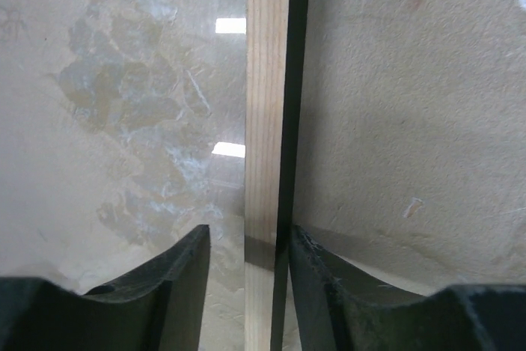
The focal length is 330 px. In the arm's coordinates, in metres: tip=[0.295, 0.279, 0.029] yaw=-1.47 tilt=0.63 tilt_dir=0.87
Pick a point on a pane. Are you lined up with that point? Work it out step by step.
Pane: at (88, 81)
Spot straight below the gripper: (248, 233)
Gap right in the picture: about -0.098 m
Gap up in the picture: about 0.063 m
Picture right, in the arm's axes = (cos(yaw), sin(yaw)) = (cos(-1.47), sin(-1.47)) = (0.101, -0.995)
Picture up, in the arm's axes = (-sin(yaw), cos(yaw)) = (0.995, 0.101)
Move = gap right * picture right + gap up * picture up = -0.098 * (0.101, -0.995) + 0.063 * (0.995, 0.101) = (0.053, 0.104) m
Goal = tip + move = (0.295, 0.279) + (0.053, 0.104) = (0.348, 0.383) m
Distance to move = sqrt(0.053^2 + 0.104^2) = 0.117 m
Lined up (within 0.02 m)? 0.117 >= 0.02, so no
